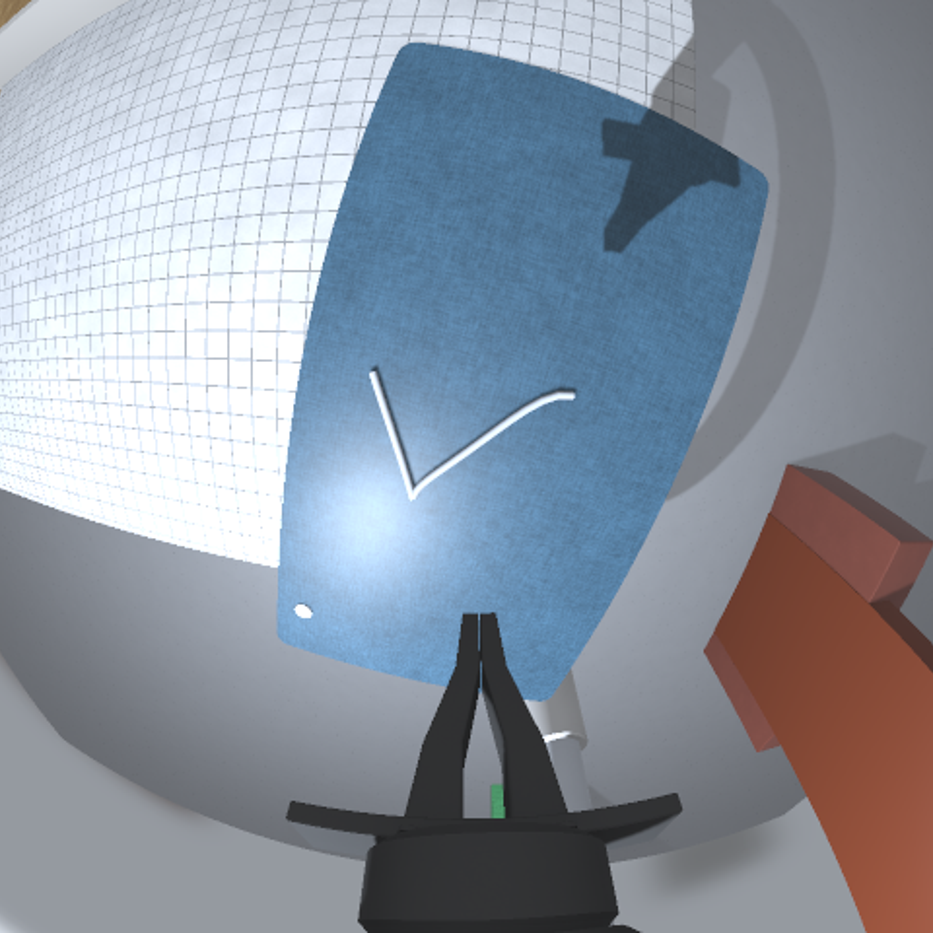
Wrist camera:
Q: right shift needed to reach the point at (x=609, y=323)? Write 1 for yes and 0 for no.
A: 1
Q: State the lateral offset of the point at (x=685, y=107) with respect to the gripper tips. Roughly is fine.
A: 20 cm right
Q: quick check: the point at (x=737, y=205) left or right of the tool tip
A: right
Q: image from the wrist: is it up or down to get on the point at (x=737, y=205)
A: up
Q: My hand camera: how far up or down to the point at (x=685, y=107) from my aim? Roughly is fine.
A: 33 cm up
Q: In the picture from the camera on the wrist, what's the up/down difference between the point at (x=609, y=323) and the gripper's direction line? Roughly is fine.
A: 11 cm up
Q: fingertips to the point at (x=737, y=205), forward component along the gripper's axis only? Roughly is fine.
A: about 23 cm
